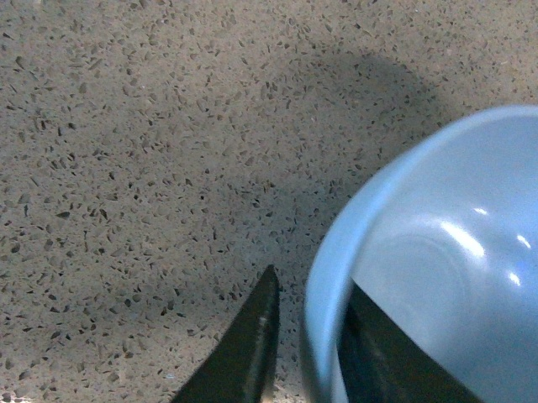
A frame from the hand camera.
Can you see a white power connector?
No.
Check whether the camera can see a blue bowl.
Yes.
